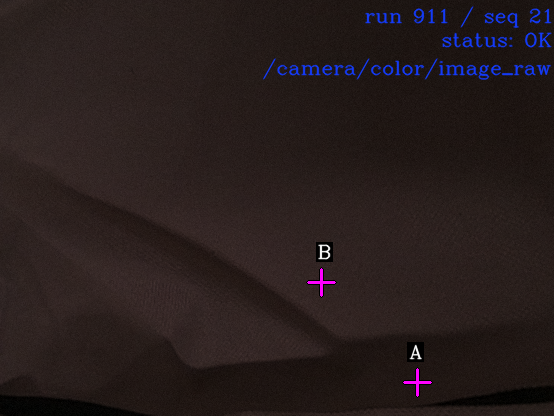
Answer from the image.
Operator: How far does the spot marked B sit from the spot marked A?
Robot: 3.4 cm
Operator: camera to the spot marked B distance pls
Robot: 15.3 cm
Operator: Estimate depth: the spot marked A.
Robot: 14.0 cm
